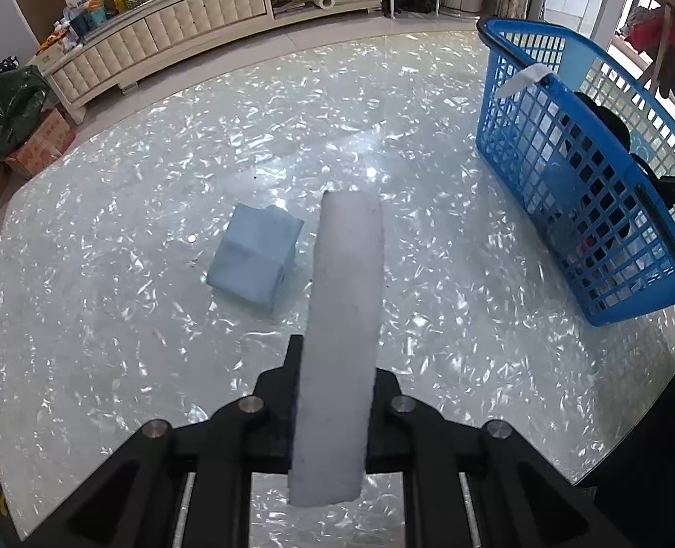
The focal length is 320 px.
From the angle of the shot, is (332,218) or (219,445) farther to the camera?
(332,218)

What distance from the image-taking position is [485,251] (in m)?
0.237

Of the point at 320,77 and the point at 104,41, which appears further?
the point at 104,41

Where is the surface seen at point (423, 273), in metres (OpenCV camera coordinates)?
(0.065, 0.000, 0.233)

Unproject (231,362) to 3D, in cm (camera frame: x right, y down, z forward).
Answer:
(-7.6, 6.5, 21.3)

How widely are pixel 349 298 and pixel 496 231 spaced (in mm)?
214

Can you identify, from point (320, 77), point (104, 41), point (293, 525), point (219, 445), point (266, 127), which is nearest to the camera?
point (219, 445)

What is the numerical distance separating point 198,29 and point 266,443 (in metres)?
1.607

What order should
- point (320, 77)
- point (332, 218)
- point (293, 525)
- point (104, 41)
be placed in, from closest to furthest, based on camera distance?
point (332, 218), point (293, 525), point (320, 77), point (104, 41)

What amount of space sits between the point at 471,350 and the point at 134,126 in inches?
18.43

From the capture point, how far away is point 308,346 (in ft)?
0.253

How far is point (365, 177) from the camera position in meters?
0.270

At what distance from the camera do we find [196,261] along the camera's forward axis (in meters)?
0.245

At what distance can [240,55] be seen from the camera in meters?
1.117

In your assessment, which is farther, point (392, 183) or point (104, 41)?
point (104, 41)

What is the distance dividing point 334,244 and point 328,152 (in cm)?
22.7

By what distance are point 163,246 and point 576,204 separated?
337 mm

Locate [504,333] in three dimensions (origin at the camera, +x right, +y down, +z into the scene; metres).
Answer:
(0.126, 0.046, 0.211)

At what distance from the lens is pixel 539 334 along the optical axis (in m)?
0.208

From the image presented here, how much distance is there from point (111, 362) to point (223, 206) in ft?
0.569

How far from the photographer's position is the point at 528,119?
18.2 cm

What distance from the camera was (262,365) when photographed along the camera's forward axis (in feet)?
0.693

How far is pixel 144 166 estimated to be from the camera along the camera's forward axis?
0.972 ft
